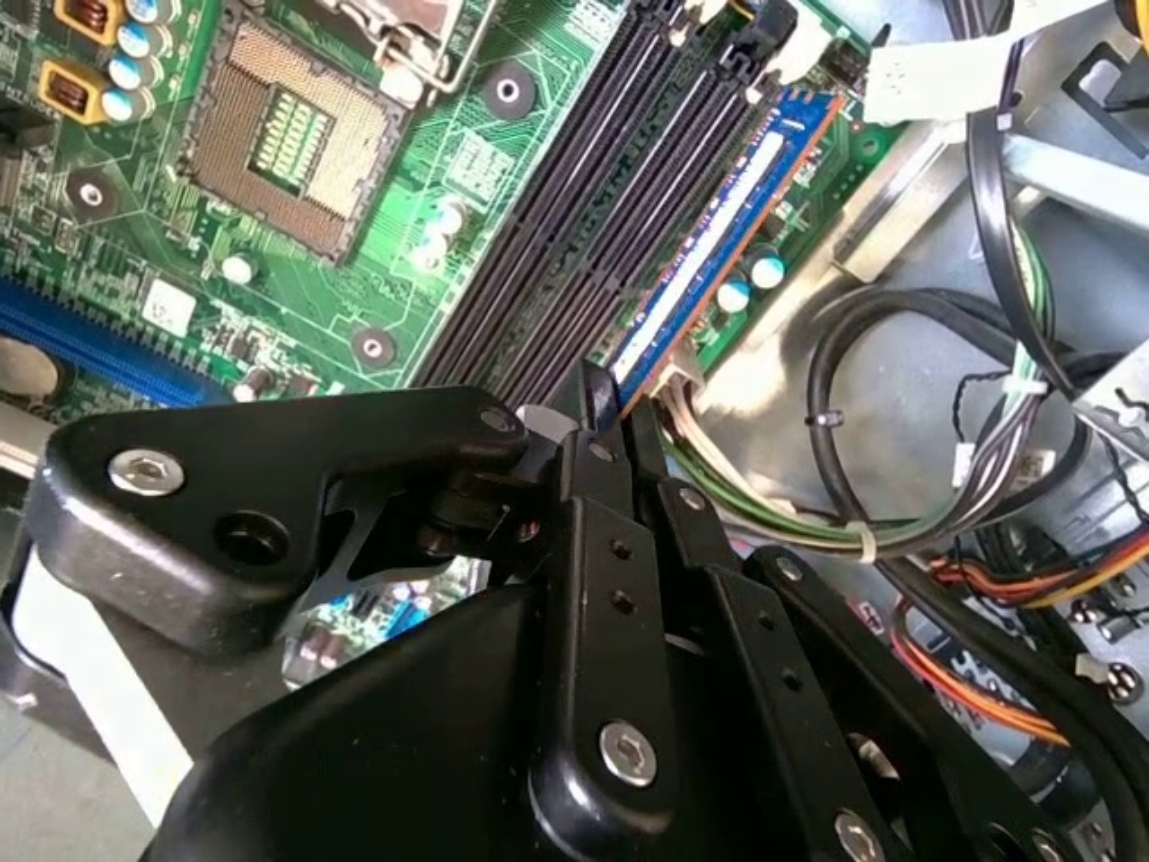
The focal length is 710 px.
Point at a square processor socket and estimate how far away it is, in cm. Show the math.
Location: (293, 142)
Opposite edges: (242, 209), (326, 62)
Size in pixels = sqrt((326 - 242)**2 + (209 - 62)**2) = 169 px
Physical size ~ 4.1 cm
Distance from the camera = focal length * physical size / size in pixels = 710 * 4.1 / 169 = 17.2 cm
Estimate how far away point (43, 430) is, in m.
0.205
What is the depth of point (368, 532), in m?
0.098
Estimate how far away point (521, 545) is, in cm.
11.2
